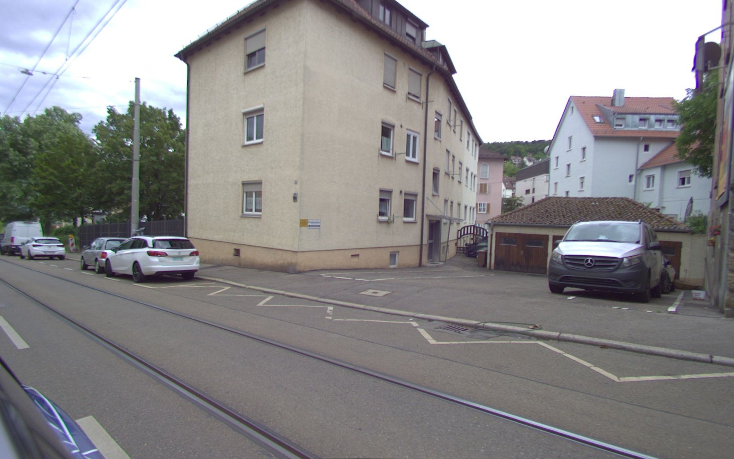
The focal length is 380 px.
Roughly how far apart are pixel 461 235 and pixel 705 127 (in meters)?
14.9

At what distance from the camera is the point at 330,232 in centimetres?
1405

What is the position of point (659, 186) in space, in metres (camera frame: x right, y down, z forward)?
(25.25, -3.41, 32.29)

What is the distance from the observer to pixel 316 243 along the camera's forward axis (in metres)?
13.6

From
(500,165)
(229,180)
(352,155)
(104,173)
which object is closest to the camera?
(352,155)

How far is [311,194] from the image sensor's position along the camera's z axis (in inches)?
523

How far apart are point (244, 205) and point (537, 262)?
48.0 ft

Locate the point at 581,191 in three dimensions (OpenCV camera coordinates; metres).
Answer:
(21.42, -3.52, 37.12)

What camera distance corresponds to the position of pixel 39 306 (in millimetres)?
7824

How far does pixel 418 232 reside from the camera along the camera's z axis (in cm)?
1864

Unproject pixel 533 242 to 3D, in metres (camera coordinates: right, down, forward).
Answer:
(9.33, 0.77, 20.70)

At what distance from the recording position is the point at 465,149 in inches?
1134

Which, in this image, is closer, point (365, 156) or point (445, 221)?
point (365, 156)

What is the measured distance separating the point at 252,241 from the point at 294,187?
323 cm

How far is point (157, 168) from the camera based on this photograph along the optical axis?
3464cm

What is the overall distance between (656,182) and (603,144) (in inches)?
210

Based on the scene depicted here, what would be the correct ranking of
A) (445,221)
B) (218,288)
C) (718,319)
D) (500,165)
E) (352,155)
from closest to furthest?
(718,319), (218,288), (352,155), (445,221), (500,165)

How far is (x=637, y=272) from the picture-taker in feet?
24.8

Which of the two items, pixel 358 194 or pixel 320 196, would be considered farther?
pixel 358 194

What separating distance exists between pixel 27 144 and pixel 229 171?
4541cm

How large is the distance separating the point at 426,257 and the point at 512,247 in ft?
15.6

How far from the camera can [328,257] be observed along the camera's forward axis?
14059 mm
